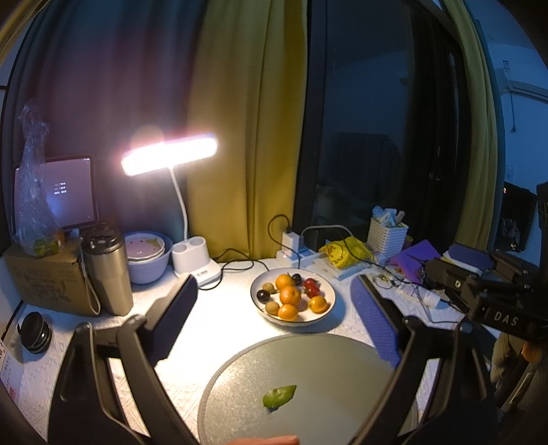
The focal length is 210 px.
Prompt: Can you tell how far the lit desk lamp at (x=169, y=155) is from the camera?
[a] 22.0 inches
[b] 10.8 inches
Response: b

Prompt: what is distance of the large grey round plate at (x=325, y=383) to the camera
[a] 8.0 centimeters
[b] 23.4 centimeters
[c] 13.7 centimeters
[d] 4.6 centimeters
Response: b

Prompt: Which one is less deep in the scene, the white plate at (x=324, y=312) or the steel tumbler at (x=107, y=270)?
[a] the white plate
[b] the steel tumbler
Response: b

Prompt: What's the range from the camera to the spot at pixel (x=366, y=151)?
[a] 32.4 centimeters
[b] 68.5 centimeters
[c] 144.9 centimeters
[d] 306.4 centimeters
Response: b

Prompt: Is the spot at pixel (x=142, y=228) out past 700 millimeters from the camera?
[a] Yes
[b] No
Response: b

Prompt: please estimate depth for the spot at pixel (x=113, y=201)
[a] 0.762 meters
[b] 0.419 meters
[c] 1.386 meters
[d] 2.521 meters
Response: b

